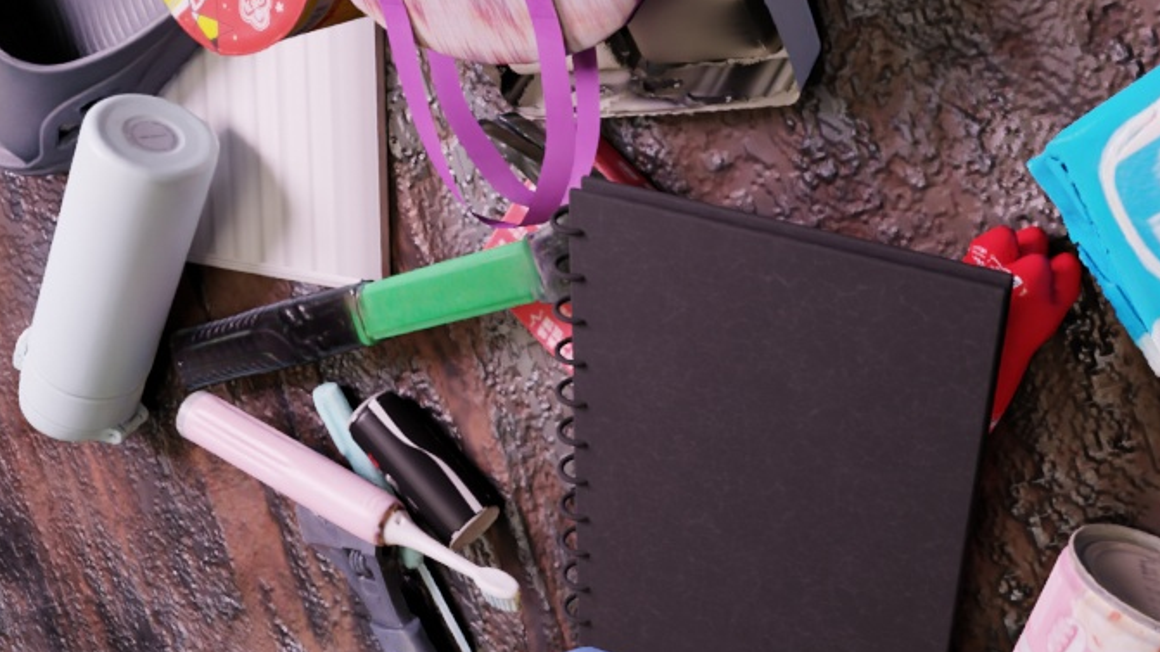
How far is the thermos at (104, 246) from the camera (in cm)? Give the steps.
Opposite edges: (161, 97), (60, 440)
True size parallel to the image plane ≈ 18.6 cm
Apparent size = √((161 - 60)² + (440 - 97)²) = 358 px
Focal length ≈ 1590 px
Distance from the camera = focal length × true size / apparent size = 1590 × 18.6 / 358 = 82.6 cm
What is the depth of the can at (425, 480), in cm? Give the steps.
Opposite edges: (365, 400), (483, 535)
True size parallel to the image plane ≈ 8.6 cm
Apparent size = √((483 - 365)² + (535 - 400)²) = 179 px
Distance from the camera = focal length × true size / apparent size = 1590 × 8.6 / 179 = 76.4 cm
